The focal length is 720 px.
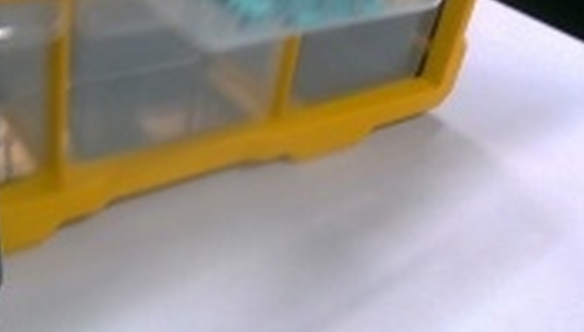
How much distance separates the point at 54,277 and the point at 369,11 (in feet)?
0.517

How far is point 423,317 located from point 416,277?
0.077 ft

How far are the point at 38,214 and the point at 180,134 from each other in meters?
0.078

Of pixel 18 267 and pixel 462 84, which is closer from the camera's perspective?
pixel 18 267

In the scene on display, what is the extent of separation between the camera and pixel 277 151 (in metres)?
0.371

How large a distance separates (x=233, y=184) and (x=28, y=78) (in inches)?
4.87

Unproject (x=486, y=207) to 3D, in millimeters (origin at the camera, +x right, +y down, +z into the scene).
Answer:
(101, 21, 390)

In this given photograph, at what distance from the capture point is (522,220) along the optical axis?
387 mm

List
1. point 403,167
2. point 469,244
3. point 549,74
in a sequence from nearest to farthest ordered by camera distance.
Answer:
point 469,244 → point 403,167 → point 549,74

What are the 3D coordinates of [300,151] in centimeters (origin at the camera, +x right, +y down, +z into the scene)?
(0.4, -0.8, 38.2)

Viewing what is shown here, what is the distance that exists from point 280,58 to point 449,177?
0.123 metres

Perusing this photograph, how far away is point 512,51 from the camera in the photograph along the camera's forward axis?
1.937ft

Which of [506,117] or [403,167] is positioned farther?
[506,117]

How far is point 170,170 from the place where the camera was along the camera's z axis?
1.087ft

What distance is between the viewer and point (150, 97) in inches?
12.24

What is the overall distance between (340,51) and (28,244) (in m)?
0.188

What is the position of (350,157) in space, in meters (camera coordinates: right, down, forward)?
(0.031, -0.005, 0.402)

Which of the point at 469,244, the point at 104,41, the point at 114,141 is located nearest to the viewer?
the point at 104,41

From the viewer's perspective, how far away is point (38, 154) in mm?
287

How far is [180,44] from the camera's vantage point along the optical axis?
0.305 meters

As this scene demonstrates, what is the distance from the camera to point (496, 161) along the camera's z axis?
0.432 m

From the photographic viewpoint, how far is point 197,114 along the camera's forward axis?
33.6cm
